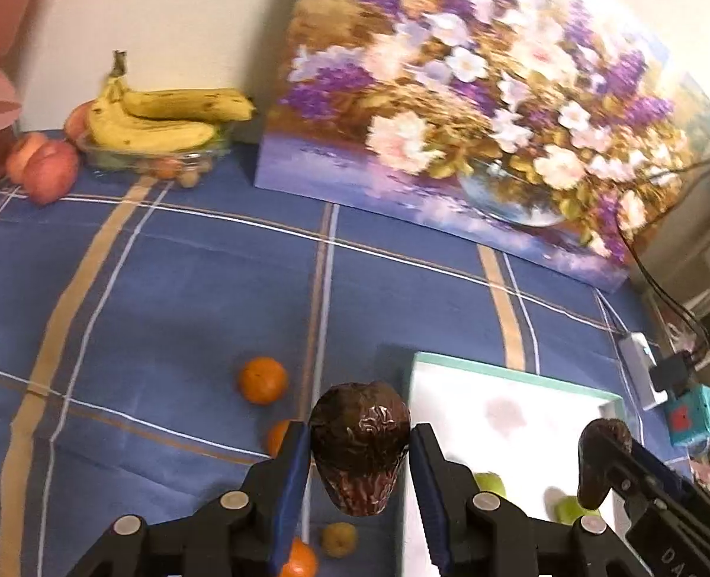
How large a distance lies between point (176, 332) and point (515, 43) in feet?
1.406

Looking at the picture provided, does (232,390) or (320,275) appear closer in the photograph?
(232,390)

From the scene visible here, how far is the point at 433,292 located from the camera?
1.211ft

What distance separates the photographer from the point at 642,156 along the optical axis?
13.89 inches

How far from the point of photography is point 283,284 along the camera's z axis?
32.2cm

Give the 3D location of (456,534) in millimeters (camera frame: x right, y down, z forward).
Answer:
(21, 49, 60)

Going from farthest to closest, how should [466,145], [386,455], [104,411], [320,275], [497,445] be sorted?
[466,145]
[320,275]
[497,445]
[104,411]
[386,455]

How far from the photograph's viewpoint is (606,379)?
380 mm

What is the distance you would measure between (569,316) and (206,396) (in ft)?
1.451

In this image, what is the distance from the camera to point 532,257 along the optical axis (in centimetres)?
46.3

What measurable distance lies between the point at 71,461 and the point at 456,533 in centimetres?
26.1

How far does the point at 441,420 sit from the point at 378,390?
0.197 metres

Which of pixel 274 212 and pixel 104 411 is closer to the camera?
pixel 104 411

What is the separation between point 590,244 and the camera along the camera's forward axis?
0.448 meters

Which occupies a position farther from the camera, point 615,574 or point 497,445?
point 497,445

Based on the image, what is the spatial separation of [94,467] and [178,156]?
310 millimetres

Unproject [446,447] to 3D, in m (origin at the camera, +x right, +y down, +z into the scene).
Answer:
(0.076, 0.128, 0.269)

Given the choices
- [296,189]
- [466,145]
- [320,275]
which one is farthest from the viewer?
[296,189]

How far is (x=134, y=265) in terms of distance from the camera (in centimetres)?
28.7

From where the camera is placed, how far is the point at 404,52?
0.308 meters

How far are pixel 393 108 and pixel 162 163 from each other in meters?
0.256

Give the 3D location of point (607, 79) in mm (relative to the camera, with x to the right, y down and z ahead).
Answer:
(291, -260, 299)

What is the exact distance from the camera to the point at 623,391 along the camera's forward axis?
38.0 cm
